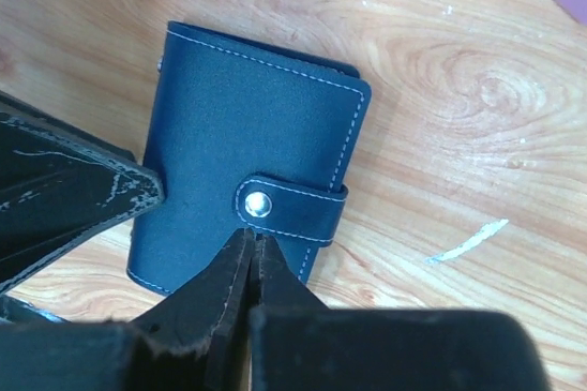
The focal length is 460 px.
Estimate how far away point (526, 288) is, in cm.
17.7
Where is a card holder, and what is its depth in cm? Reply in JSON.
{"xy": [259, 103], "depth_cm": 15.9}
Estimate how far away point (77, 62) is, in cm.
18.9
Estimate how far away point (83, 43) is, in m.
0.186
